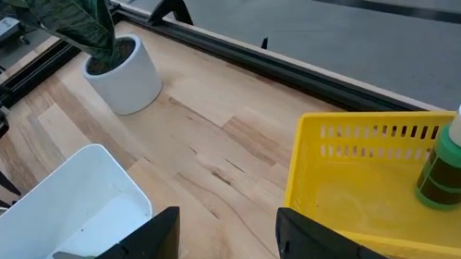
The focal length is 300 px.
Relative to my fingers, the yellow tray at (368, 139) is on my right.
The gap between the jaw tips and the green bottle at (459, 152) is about 17.8 cm.
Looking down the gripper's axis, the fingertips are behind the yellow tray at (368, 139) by 16.5 cm.
